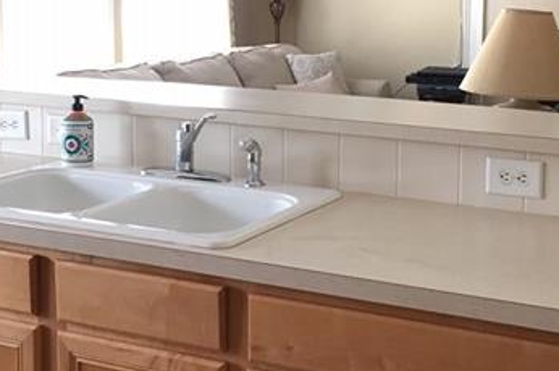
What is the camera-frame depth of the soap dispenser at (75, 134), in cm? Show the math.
Edge pixels: (77, 95), (77, 165)
Physical size across the view ≈ 18.7 cm
Size in pixels = 165 − 95 = 70 px
Focal length ≈ 1040 px
Depth = focal length × physical size / size in pixels = 1040 × 18.7 / 70 = 277.8 cm
